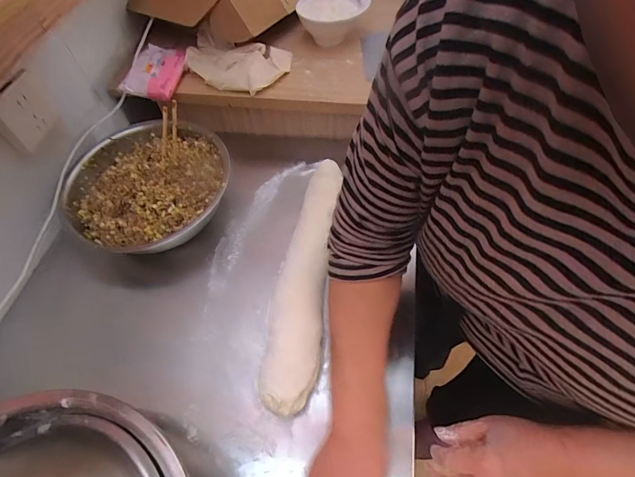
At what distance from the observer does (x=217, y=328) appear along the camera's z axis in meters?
0.509

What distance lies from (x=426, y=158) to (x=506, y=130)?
0.054 meters

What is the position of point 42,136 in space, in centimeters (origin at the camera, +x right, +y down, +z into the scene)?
(-42.0, -15.6, 52.6)

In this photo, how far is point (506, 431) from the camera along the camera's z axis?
35.3cm

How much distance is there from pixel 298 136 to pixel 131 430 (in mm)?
553

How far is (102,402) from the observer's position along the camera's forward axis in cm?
34.8

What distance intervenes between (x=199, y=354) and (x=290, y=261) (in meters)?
0.178

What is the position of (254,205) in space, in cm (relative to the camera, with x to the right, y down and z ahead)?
(-11.0, -5.7, 61.2)

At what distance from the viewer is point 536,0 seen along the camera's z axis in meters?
0.182

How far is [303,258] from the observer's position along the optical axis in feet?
1.667

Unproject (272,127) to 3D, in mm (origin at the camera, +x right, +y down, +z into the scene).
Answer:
(-90, -220, 697)

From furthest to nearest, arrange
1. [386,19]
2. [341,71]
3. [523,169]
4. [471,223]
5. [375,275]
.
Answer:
[386,19], [341,71], [375,275], [471,223], [523,169]

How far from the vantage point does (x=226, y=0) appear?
2.105ft

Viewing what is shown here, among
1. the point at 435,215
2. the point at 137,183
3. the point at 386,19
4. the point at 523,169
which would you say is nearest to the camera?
the point at 523,169

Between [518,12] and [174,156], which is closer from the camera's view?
[518,12]

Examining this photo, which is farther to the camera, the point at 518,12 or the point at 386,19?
the point at 386,19

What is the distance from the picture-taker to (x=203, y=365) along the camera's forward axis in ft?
1.566

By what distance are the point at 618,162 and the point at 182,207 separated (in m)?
0.494

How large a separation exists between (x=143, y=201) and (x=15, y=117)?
20.5 cm

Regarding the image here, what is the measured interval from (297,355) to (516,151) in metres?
0.338

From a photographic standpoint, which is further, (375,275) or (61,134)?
(61,134)

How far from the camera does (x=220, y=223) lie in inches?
23.88

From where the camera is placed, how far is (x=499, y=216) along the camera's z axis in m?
0.245
